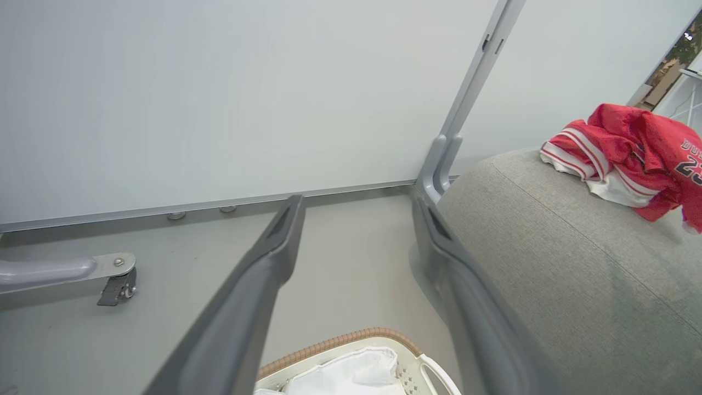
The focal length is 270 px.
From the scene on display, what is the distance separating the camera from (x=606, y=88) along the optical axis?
1009mm

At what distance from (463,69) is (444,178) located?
0.339m

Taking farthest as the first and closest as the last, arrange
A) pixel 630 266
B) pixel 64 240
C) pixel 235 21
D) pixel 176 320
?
pixel 64 240
pixel 176 320
pixel 235 21
pixel 630 266

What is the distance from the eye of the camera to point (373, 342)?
0.374 metres

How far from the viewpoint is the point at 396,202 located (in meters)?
0.859

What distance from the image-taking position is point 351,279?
0.599m

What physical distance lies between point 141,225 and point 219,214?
0.163m

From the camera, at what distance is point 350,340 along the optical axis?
14.15 inches

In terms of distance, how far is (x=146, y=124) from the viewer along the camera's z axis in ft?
1.409

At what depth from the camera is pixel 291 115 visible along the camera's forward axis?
20.98 inches

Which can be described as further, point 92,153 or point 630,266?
point 92,153

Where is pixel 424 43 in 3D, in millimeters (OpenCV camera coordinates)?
(149, -302, 557)

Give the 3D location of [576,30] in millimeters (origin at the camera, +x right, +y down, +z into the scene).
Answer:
(630, -440, 724)

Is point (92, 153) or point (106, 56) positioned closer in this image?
point (106, 56)

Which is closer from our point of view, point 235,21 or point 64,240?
point 235,21

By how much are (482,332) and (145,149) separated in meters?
0.565

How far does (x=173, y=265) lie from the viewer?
0.530m

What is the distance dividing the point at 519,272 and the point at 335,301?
342 mm

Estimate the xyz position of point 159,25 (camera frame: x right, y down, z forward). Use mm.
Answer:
(-271, -225, 359)

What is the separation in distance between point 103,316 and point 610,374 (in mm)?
758

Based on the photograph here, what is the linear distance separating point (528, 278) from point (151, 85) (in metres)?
0.645

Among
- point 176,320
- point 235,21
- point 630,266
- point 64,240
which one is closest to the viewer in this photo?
point 630,266

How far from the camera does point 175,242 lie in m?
0.571
